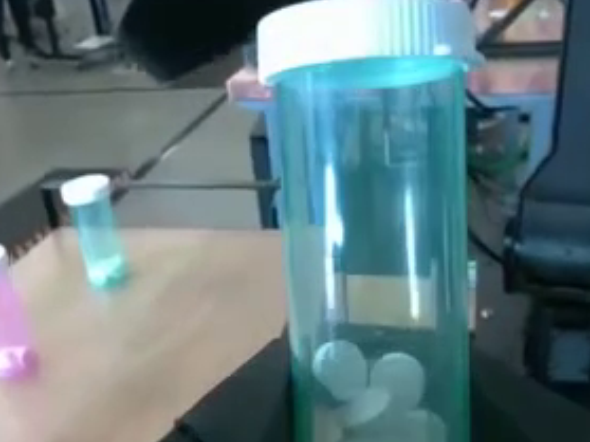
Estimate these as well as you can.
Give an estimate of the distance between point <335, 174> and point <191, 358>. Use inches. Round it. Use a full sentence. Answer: Measured in 3D, the distance from point <335, 174> to point <191, 358> is 10 in.
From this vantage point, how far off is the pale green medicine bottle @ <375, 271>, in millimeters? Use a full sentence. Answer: The pale green medicine bottle @ <375, 271> appears at a camera distance of 87 mm.
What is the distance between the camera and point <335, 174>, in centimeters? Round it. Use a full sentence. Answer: In this image, the depth of point <335, 174> is roughly 9 cm.
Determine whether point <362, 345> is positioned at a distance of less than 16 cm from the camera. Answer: Yes
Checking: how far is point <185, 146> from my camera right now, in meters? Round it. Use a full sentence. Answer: Along the camera's viewing axis, point <185, 146> is 3.71 m out.
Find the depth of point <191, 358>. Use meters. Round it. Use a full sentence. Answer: Looking through the camera, point <191, 358> is about 0.33 m away.
